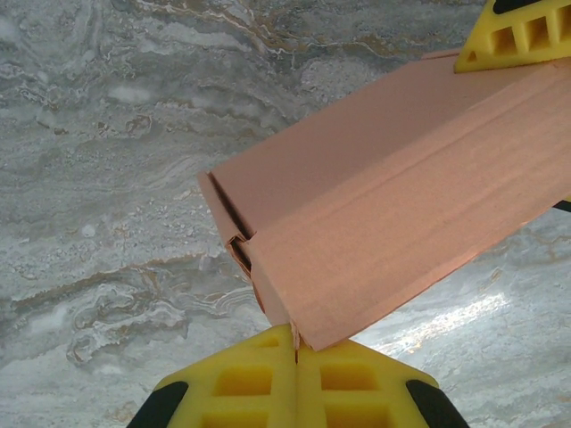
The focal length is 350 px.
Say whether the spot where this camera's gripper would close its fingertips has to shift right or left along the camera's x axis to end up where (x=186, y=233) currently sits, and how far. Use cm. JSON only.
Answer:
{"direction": "left", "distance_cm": 8.4}

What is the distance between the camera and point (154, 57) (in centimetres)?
27.3

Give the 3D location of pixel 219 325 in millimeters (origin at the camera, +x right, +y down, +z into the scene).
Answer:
(-57, 89, 282)

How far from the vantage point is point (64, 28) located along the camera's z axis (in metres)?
0.273

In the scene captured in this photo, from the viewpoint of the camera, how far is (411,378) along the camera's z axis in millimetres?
63

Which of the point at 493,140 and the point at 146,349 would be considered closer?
the point at 493,140

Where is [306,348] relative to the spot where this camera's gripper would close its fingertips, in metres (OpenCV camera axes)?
(0.002, -0.006, -0.017)

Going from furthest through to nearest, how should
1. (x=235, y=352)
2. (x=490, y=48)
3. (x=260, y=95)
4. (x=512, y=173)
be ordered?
1. (x=260, y=95)
2. (x=490, y=48)
3. (x=512, y=173)
4. (x=235, y=352)

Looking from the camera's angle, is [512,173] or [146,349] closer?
[512,173]

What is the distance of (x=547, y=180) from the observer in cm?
9.5

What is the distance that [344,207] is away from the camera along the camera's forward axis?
0.097m

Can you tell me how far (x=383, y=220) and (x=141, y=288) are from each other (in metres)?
0.245

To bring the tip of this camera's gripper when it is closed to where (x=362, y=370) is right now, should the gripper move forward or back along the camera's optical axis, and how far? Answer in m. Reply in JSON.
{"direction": "back", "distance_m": 0.023}

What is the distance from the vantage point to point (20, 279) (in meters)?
0.283

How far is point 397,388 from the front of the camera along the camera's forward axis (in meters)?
0.060

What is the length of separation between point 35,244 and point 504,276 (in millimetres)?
380

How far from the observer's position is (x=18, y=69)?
27.5 centimetres

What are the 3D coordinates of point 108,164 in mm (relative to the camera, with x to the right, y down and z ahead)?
(-145, -40, 278)

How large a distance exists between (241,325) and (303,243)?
0.212m

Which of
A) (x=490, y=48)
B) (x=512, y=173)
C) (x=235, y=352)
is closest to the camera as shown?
(x=235, y=352)

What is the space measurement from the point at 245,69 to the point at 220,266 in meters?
0.156

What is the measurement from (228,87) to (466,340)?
10.90 inches

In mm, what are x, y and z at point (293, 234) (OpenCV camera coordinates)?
(1, 5, 94)

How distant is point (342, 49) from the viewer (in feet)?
0.890

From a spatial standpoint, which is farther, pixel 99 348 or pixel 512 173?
pixel 99 348

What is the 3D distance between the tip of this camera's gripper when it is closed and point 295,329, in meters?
0.013

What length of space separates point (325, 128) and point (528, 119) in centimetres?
7.6
